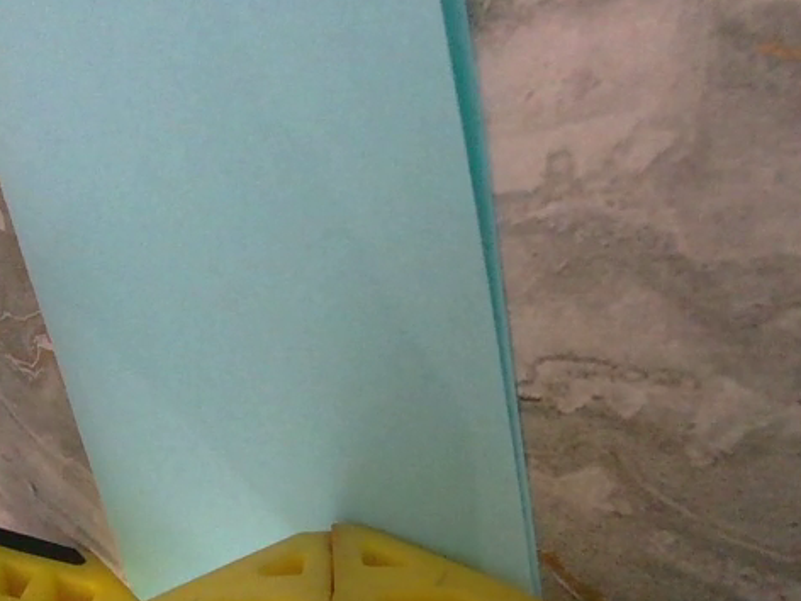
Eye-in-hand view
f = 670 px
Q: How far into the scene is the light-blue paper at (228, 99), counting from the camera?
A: 8.6 centimeters
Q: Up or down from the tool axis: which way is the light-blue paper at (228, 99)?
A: Up
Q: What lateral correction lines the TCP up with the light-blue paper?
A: Left: 1.4 centimeters
